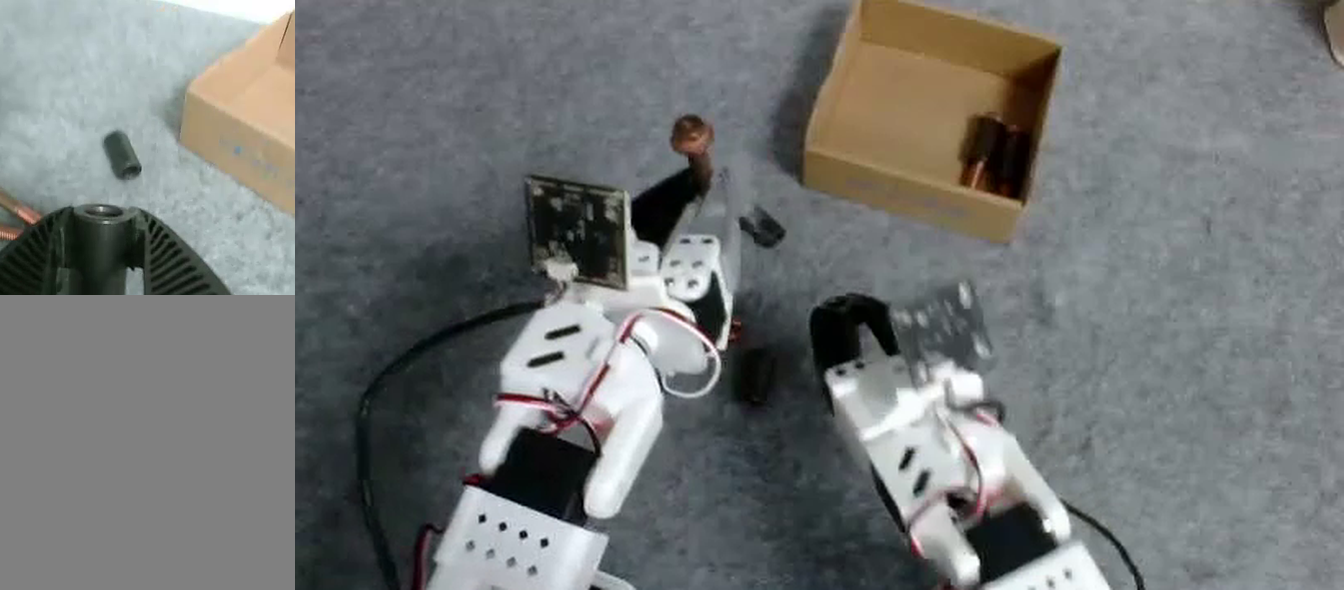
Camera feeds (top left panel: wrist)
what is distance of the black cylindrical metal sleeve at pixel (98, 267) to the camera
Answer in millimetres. The depth is 107 millimetres.
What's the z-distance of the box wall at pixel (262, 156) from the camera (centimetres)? It's 23.6 centimetres away.
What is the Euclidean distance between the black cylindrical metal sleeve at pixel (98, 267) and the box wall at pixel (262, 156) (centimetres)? roughly 15.7 centimetres
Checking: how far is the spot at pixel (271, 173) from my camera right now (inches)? Maybe 9.4 inches.
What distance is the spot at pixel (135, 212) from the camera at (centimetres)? Roughly 11.9 centimetres.
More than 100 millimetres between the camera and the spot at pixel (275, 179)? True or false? True.
